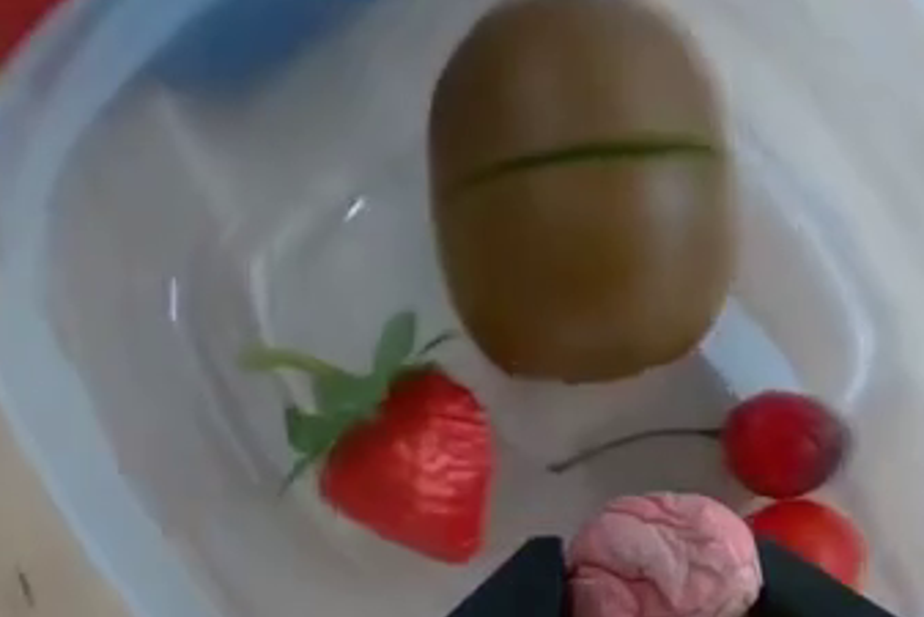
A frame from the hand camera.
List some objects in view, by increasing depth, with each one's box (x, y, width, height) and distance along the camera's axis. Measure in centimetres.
- red strawberry: [241, 313, 253, 252]; 15.6 cm
- red cherry: [749, 499, 117, 91]; 16.9 cm
- red cherry: [721, 392, 129, 107]; 17.4 cm

